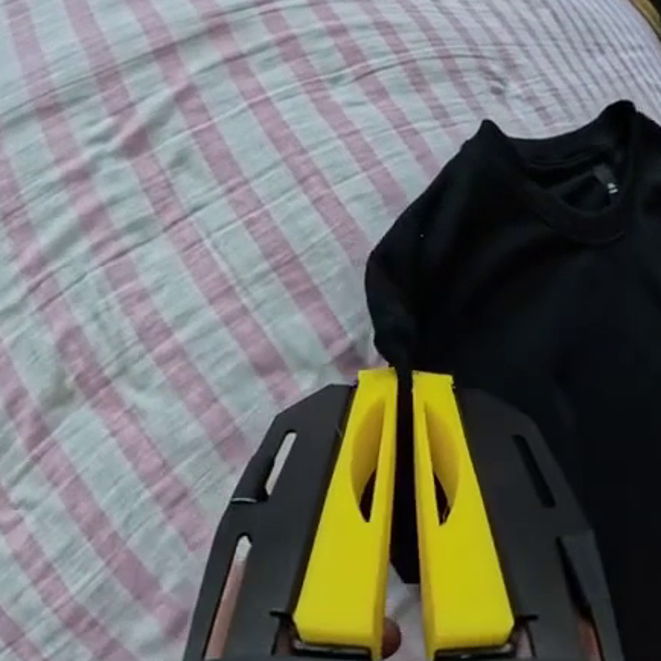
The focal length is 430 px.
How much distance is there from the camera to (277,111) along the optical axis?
0.251 metres

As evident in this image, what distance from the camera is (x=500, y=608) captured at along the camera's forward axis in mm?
57

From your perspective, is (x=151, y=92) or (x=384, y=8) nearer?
(x=151, y=92)

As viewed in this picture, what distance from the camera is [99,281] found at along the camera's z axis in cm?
20.3

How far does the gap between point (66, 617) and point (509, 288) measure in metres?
0.323

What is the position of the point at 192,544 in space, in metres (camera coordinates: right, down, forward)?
(-0.069, 0.101, 0.187)

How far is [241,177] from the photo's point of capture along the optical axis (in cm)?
23.8

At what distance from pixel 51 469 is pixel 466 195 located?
276 mm

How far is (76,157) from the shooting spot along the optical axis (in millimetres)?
209

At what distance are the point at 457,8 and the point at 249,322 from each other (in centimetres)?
34.5

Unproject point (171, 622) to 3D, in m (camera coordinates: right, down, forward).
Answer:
(-0.083, 0.139, 0.174)

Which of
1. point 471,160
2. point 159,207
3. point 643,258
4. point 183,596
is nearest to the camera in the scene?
point 183,596

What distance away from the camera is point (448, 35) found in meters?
0.308

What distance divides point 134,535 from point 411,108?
0.308m

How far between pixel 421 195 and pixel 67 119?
0.214 m

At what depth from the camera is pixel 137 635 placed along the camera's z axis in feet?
0.547

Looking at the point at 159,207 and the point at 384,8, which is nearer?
the point at 159,207

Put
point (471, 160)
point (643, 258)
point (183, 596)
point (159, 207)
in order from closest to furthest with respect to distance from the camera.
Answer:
point (183, 596)
point (159, 207)
point (471, 160)
point (643, 258)

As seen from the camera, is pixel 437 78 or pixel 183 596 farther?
pixel 437 78

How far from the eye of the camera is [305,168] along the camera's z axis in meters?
0.248

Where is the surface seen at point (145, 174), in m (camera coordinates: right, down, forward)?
(-0.103, -0.087, 0.222)

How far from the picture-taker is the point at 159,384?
0.201 metres

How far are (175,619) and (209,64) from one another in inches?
12.32
